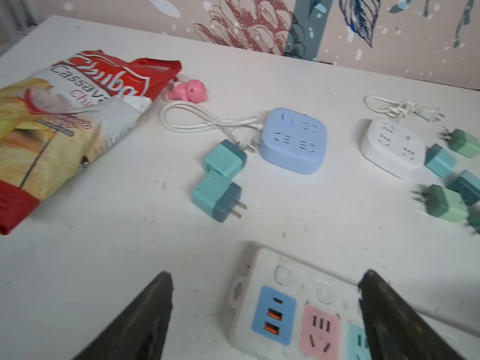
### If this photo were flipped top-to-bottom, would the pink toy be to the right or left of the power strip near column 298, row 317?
Left

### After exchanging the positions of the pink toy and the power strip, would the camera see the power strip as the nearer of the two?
No

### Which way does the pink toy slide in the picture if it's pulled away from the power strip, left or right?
Left

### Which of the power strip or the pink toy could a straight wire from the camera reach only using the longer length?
The pink toy

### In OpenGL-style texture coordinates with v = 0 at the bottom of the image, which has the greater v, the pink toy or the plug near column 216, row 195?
The pink toy

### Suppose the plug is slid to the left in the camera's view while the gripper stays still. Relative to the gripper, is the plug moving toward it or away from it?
Away from it

